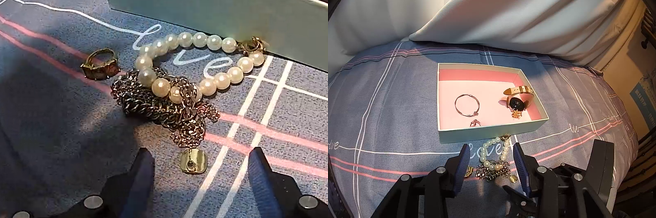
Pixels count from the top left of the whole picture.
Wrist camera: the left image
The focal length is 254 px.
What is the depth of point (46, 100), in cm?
14.1
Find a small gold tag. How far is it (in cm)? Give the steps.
Pixel: (192, 161)
Endpoints: (180, 160), (207, 162)
Span in pixels = √((207 - 180)² + (162 - 160)²) = 27 px
True span ≈ 1.4 cm
Distance = focal length × true span / span in pixels = 254 × 1.4 / 27 = 13.2 cm
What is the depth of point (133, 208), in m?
0.083
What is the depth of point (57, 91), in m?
0.144
